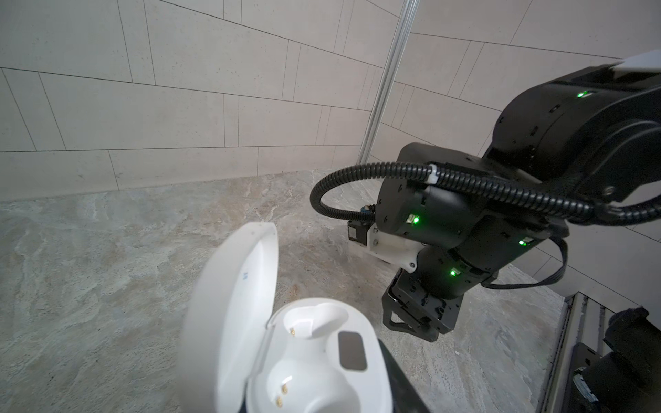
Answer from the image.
**Question:** Kindly provide the distance between the surface at [47, 75] and the surface at [143, 248]. In meters, please.
**Answer:** 0.319 m

**Question:** Tell me the distance from the viewpoint to the surface at [143, 248]. In meters, please.
**Answer:** 0.360 m

**Question:** the depth at the surface at [417, 310]? In meters, please.
**Answer:** 0.256 m

**Question:** Tell me the distance between the camera and the surface at [578, 44]. In meters, please.
**Answer:** 0.492 m

